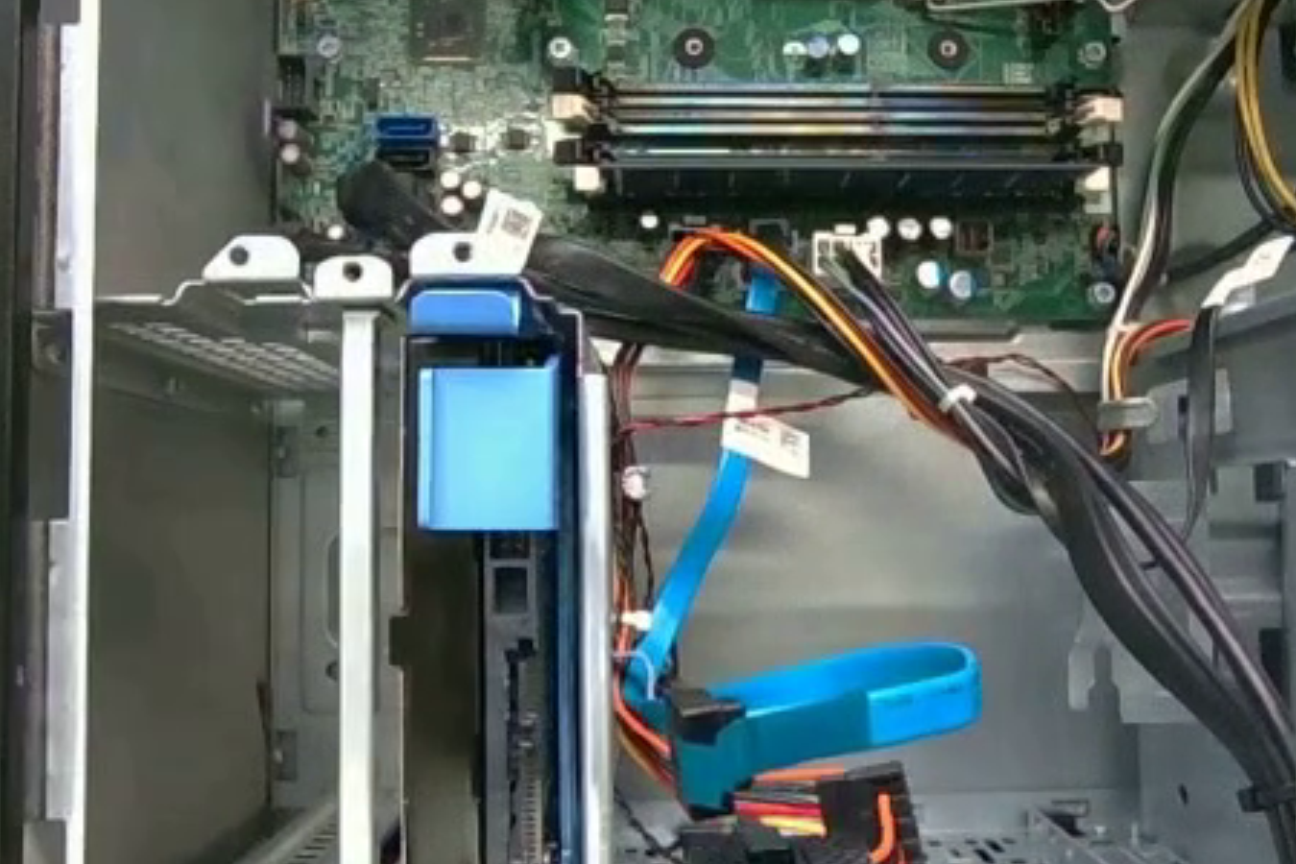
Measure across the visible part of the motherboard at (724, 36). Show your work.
Physical size ≈ 24.3 cm
Edges: (280, 36), (1113, 36)
Size in pixels = 1113 − 280 = 833 px
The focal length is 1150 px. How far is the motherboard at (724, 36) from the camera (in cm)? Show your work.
Distance = focal length × physical size ÷ size in pixels = 1150 × 24.3 ÷ 833 = 33.5 cm
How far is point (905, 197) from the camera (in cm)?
32.0
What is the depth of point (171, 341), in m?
0.228
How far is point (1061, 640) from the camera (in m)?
0.345
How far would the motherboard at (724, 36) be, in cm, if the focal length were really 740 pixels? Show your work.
Distance = focal length × physical size ÷ size in pixels = 740 × 24.3 ÷ 833 = 21.6 cm
